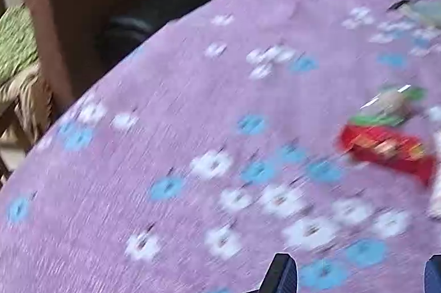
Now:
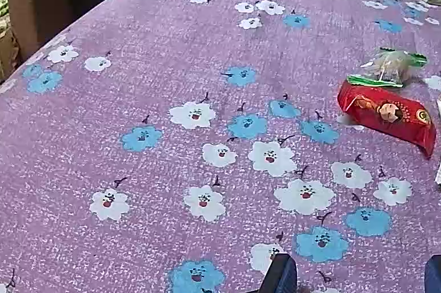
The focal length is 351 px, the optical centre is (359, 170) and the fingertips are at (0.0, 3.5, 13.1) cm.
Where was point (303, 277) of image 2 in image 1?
out of view
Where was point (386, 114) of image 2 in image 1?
[383, 152]
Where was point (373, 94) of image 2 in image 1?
[372, 133]
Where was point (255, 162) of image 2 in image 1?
[267, 204]
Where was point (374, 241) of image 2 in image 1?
[372, 270]
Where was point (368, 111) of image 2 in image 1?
[368, 150]
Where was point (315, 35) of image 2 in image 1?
[322, 77]
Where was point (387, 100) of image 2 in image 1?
[385, 138]
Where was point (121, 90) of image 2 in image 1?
[148, 145]
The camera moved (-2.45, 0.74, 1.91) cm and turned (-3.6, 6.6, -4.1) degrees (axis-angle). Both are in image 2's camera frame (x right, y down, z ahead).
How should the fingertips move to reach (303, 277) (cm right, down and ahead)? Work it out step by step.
In image 1: out of view, so can't triangulate
Estimated depth ≈ 14.0 cm
Right of the camera = (x − centre x) × depth ÷ focal length = (303 − 359) × 14.0 ÷ 351 = -2.2 cm
Down from the camera = (y − centre y) × depth ÷ focal length = (277 − 170) × 14.0 ÷ 351 = 4.3 cm
Offset = (right, down, depth) − fingertips = (-2.2, 4.3, 14.0) − (0.0, 3.5, 13.1) = (-2.2, 0.8, 0.9) cm
Between the fingers? maybe
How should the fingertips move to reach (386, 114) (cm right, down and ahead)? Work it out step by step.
In image 1: (383, 152)
Lens distortion: small
Corrected for the turn = (383, 152) rotated by (3.6, -6.6, 4.1) degrees = (345, 130)
Shift in x = 345 − 386 = -41 px
Pixels from centre = 345 − 359 = -14 px
Depth = (focal length × move right − pixels from centre × move ahead) ÷ shift = (351 × (-2.45) − (-14) × 1.91) ÷ (-41) = (-859.95 − (-26.74)) ÷ (-41) = -833.21 ÷ (-41) = 20.3 cm
Right of the camera = (x − centre x) × depth ÷ focal length = (386 − 359) × 20.3 ÷ 351 = 1.6 cm
Down from the camera = (y − centre y) × depth ÷ focal length = (114 − 170) × 20.3 ÷ 351 = -3.2 cm
Offset = (right, down, depth) − fingertips = (1.6, -3.2, 20.3) − (0.0, 3.5, 13.1) = (1.6, -6.7, 7.2) cm
Between the fingers? no
